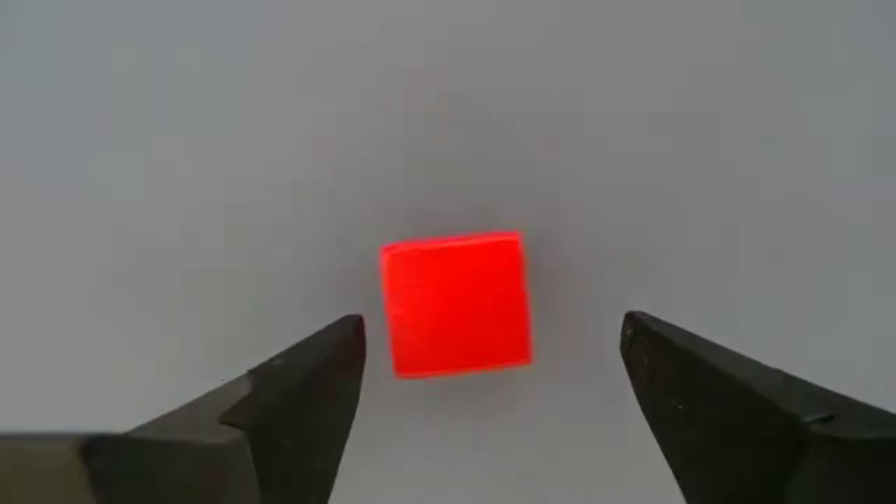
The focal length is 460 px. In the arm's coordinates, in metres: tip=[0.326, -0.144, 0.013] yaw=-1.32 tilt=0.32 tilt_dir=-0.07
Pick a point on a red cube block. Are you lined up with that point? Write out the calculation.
Red cube block: at (455, 304)
Spot straight below the gripper: (493, 335)
Gap right in the picture ≈ -0.010 m
Gap up in the picture ≈ 0.009 m
Picture right, in the arm's axes = (cos(yaw), sin(yaw)) = (cos(-1.32), sin(-1.32)) = (0.248, -0.969)
Picture up, in the arm's axes = (-sin(yaw), cos(yaw)) = (0.969, 0.248)
Move = gap right · picture right + gap up · picture up = -0.010 · (0.248, -0.969) + 0.009 · (0.969, 0.248) = (0.006, 0.012) m
Target = tip + move = (0.326, -0.144) + (0.006, 0.012) = (0.332, -0.132) m
Length of the move = √(0.006² + 0.012²) = 0.013 m
Lined up (within 0.02 m)? 0.013 < 0.02, so yes
